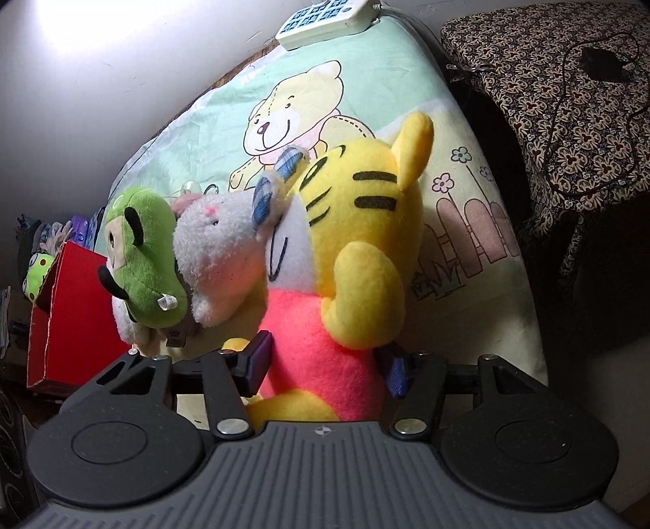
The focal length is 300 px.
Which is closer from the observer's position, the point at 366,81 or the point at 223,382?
the point at 223,382

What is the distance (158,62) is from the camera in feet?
1.520

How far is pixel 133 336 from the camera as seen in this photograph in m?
0.289

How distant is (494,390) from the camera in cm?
6.6

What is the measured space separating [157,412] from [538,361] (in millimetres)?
189

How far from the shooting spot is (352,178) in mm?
115

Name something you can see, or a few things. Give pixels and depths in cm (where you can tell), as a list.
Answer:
- red box [72,318]: 28.7 cm
- cartoon bedsheet [466,260]: 18.0 cm
- black charger [601,64]
- patterned cloth [568,101]

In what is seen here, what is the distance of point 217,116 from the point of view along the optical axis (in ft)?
1.439

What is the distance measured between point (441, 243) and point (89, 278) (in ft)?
1.411

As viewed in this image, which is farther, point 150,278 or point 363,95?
point 363,95

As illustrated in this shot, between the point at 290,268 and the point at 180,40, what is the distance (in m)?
0.603

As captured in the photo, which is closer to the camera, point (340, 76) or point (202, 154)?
point (340, 76)

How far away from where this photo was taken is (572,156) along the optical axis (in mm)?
261

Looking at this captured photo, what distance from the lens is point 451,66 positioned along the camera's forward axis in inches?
15.16

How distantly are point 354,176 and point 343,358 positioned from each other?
7.0 centimetres

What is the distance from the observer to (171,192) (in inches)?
16.56

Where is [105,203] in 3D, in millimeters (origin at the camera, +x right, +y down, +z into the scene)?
(-750, -209, 828)

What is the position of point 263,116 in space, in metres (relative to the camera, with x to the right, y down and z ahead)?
(-0.081, -0.194, 0.362)
